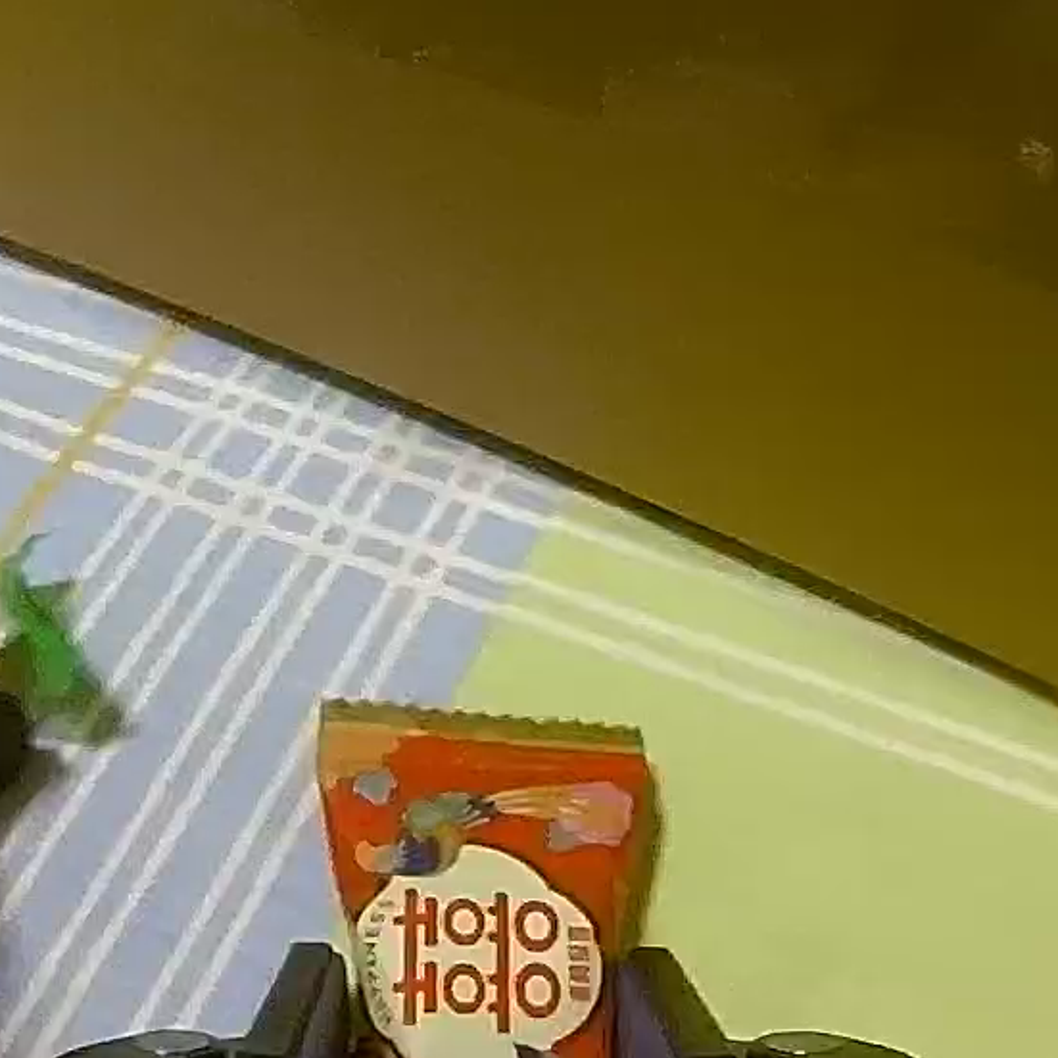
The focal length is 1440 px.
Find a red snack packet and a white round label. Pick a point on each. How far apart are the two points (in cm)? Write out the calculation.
Red snack packet: pixel (486, 847), depth: about 15.1 cm
White round label: pixel (477, 959), depth: about 14.2 cm
Offset in the image plane: about 1.0 cm
Depth offset = 15.1 - 14.2 = 0.9 cm
Straight-line distance = sqrt(offset in the image plane^2 + depth offset^2) = sqrt(1.0^2 + 0.9^2) = 1.3 cm
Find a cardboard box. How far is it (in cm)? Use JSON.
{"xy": [828, 24], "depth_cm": 13.1}
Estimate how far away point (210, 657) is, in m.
0.204
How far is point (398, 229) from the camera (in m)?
0.192
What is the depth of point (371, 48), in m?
0.166
